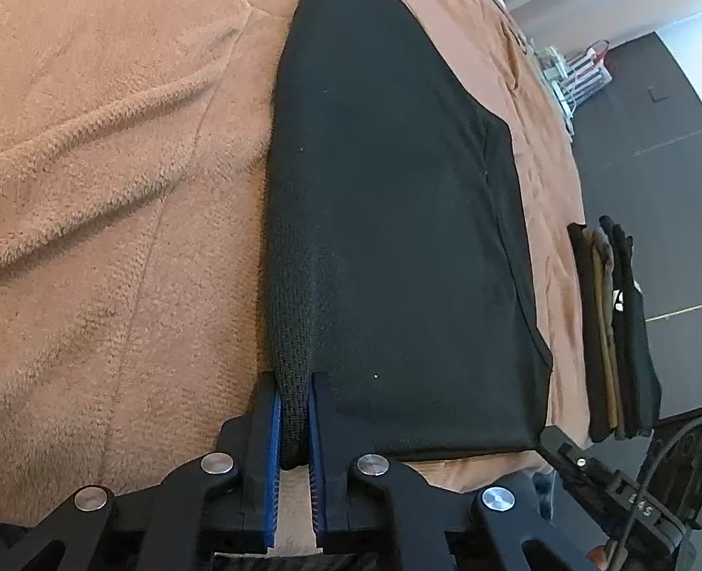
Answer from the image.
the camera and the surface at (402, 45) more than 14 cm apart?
Yes

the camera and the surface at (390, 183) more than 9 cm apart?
Yes

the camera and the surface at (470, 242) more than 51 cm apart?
No

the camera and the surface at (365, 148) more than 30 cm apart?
No

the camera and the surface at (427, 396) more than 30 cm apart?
No

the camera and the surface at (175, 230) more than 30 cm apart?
No

